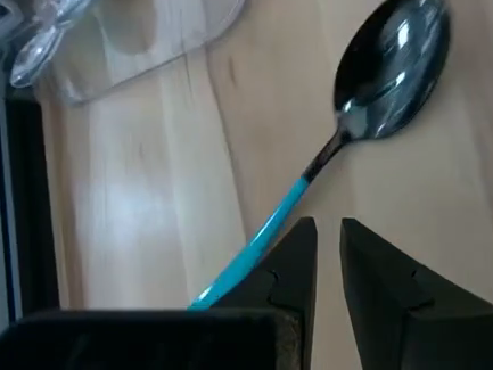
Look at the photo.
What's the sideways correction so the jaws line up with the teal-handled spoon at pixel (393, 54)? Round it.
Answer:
right 2 centimetres
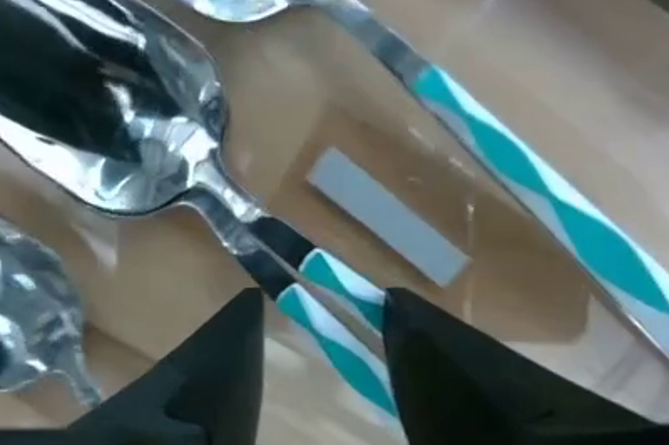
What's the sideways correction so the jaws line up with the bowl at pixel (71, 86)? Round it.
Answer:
left 5 centimetres
